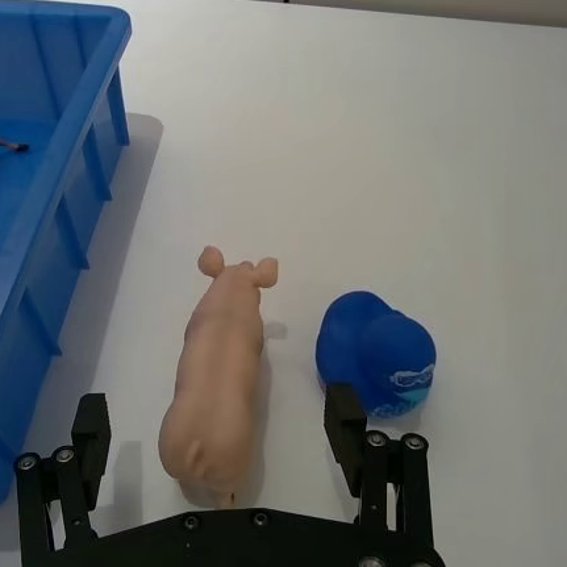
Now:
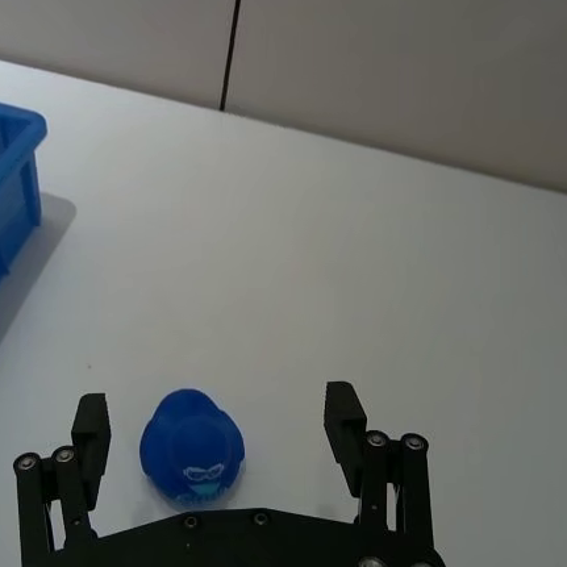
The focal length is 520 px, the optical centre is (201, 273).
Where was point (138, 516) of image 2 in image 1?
hidden
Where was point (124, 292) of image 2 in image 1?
[240, 204]
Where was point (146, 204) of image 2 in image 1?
[236, 110]
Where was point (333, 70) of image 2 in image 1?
out of view
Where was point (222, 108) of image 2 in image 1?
[287, 0]
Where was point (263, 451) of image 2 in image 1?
[444, 353]
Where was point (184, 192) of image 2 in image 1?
[274, 92]
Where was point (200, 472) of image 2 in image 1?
[411, 377]
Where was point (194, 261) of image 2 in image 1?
[306, 162]
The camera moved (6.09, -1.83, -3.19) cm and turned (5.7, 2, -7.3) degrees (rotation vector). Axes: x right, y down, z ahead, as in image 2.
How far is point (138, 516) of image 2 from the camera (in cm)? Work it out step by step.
In image 1: hidden, so can't triangulate
Depth by eye ≈ 23.0 cm
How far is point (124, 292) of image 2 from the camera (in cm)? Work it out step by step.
In image 1: (240, 204)
Lens distortion: small
With the camera's turn undone = (240, 204) rotated by (-5.7, -2, 7.3) degrees = (227, 260)
Parallax in x = 227 − 124 = 103 px
Pixels from centre = 227 − 201 = 26 px
Depth = (focal length × move right − pixels from centre × move ahead) ÷ parallax = (520 × 6.09 − 26 × (-3.19)) ÷ 103 = (3166.8 − (-82.94)) ÷ 103 = 3249.74 ÷ 103 = 31.6 cm
